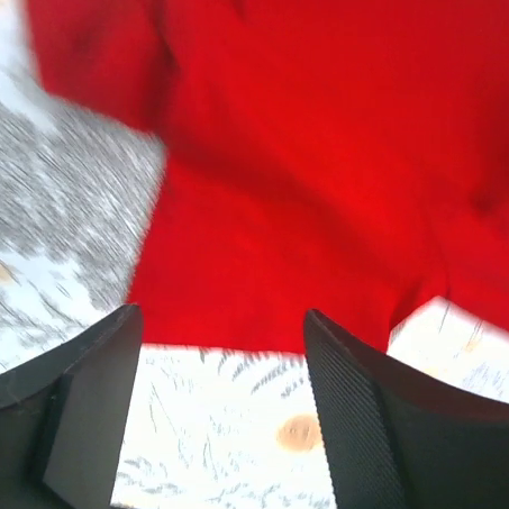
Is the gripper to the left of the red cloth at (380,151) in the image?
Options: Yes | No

Yes

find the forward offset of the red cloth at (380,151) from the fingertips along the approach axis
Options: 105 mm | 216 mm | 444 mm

105 mm

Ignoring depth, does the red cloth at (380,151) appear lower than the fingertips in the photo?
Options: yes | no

no

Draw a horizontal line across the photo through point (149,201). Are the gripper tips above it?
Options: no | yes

no

